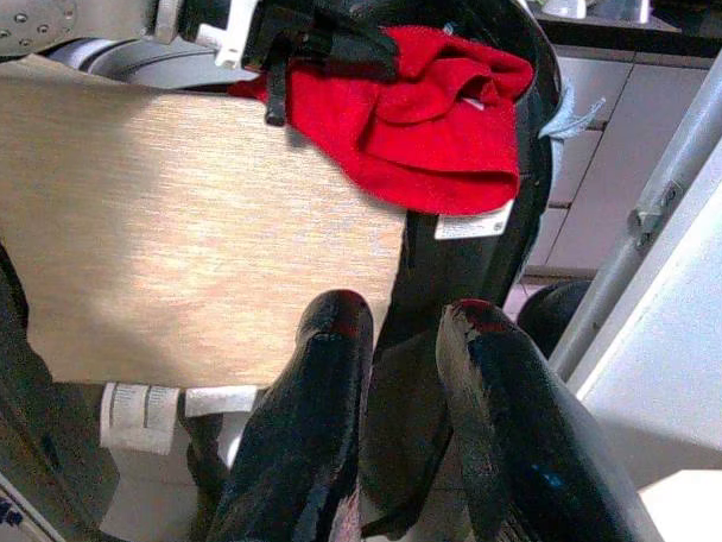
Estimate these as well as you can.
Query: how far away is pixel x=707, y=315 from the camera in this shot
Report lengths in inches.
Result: 12.5 inches
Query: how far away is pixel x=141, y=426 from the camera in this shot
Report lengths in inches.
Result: 18.7 inches
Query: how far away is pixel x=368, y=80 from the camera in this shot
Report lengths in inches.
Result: 12.2 inches
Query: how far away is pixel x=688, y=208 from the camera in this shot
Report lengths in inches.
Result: 12.6 inches
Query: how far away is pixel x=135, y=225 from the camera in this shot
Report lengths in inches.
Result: 14.4 inches
